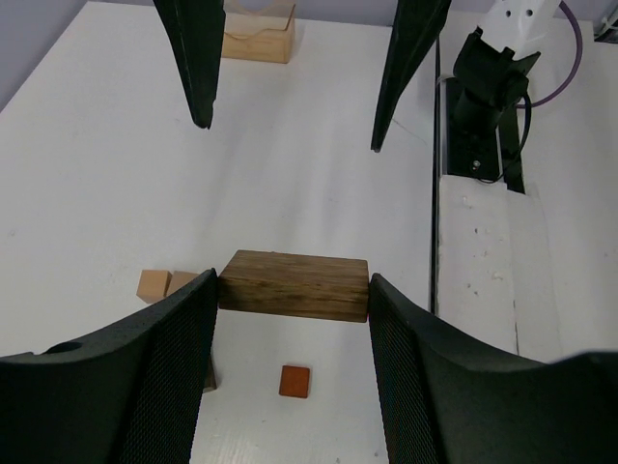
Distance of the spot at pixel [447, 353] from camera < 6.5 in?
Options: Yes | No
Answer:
Yes
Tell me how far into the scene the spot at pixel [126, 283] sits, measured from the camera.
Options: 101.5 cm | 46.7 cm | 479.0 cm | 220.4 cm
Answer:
46.7 cm
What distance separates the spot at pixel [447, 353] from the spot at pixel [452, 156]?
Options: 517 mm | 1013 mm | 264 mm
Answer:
517 mm
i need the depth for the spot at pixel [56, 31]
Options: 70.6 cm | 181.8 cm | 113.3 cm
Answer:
70.6 cm
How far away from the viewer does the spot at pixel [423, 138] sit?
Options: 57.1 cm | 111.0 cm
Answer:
57.1 cm
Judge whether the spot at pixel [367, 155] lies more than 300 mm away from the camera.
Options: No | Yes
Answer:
Yes
